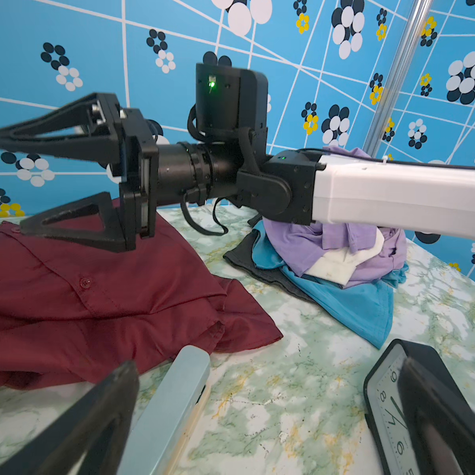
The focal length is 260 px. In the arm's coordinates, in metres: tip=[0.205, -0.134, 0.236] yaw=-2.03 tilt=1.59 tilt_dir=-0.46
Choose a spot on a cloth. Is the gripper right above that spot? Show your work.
Cloth: at (35, 296)
Going straight down, the gripper lands: below the picture
Error right in the picture ≈ -0.210 m
Error up in the picture ≈ 0.157 m
Picture right, in the arm's axes = (cos(yaw), sin(yaw)) = (cos(-2.03), sin(-2.03)) = (-0.443, -0.896)
Picture up, in the arm's axes = (-sin(yaw), cos(yaw)) = (0.896, -0.443)
Move = error right * picture right + error up * picture up = -0.210 * (-0.443, -0.896) + 0.157 * (0.896, -0.443) = (0.234, 0.119) m
Target = tip + move = (0.205, -0.134) + (0.234, 0.119) = (0.439, -0.015) m
Length of the move = sqrt(0.234^2 + 0.119^2) = 0.263 m
Lined up (within 0.02 m)? 0.263 >= 0.02, so no
